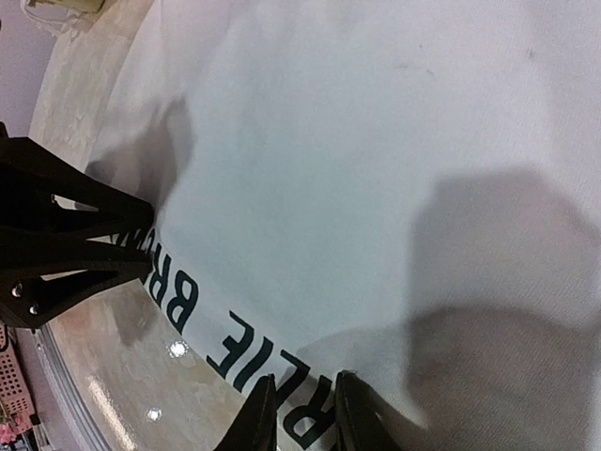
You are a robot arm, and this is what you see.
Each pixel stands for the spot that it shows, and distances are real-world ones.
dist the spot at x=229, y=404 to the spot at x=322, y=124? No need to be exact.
Approximately 13cm.
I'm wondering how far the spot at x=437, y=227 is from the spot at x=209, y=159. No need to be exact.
Approximately 9cm.
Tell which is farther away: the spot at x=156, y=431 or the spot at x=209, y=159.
The spot at x=156, y=431.
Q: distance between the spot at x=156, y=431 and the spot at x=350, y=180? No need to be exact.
Approximately 20cm.
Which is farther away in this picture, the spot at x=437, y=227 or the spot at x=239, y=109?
The spot at x=239, y=109.
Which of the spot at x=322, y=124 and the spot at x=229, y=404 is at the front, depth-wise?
The spot at x=322, y=124.
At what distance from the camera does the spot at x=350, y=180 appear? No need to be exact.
Approximately 9cm.
